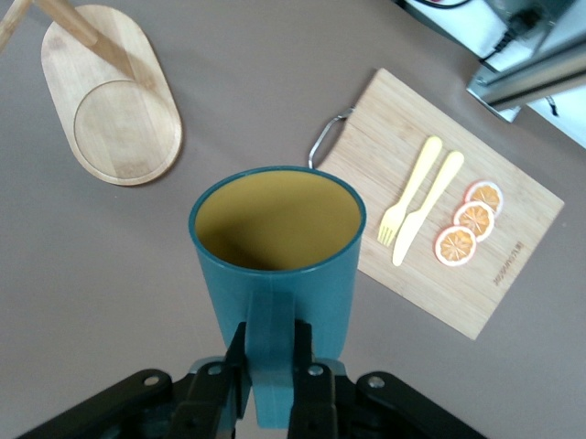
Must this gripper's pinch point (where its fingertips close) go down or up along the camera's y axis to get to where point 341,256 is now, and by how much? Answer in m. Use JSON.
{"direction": "up", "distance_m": 0.048}

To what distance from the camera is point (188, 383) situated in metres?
0.117

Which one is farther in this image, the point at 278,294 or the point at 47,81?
the point at 47,81

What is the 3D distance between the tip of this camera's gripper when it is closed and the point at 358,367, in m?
0.391

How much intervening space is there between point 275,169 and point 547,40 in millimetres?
496

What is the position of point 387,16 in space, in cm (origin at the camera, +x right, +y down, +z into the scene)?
(12.2, -27.6, 46.8)

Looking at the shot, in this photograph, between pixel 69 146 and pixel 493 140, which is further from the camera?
pixel 493 140

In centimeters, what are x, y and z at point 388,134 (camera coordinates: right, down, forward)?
(12.2, -11.7, 46.7)

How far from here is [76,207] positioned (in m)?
0.449

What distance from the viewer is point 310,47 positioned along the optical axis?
462 millimetres

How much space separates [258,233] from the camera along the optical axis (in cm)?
21.4

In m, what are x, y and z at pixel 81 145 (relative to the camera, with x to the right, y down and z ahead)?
(-0.264, -0.096, 0.433)

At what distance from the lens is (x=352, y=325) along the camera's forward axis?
1.654ft

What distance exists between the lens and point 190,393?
0.333 ft

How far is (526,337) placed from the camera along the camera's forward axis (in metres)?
0.538

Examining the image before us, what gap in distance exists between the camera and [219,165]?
0.463m

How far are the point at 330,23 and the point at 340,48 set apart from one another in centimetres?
3.4

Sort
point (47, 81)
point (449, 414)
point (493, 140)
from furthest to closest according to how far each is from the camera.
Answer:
point (493, 140), point (47, 81), point (449, 414)

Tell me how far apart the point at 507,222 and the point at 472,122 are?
0.492 ft

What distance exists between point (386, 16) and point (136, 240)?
443 millimetres

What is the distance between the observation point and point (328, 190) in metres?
0.190

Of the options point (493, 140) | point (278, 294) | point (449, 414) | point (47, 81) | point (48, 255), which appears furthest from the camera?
point (493, 140)

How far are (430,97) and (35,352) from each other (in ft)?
2.056

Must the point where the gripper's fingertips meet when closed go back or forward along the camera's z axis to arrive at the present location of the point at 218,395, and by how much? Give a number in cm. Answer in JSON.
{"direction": "back", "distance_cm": 6.4}

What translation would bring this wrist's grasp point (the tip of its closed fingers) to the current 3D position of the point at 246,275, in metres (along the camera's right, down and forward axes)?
(-0.010, -0.041, -0.018)

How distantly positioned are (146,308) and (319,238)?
0.353 meters

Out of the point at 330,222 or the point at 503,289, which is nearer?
the point at 330,222
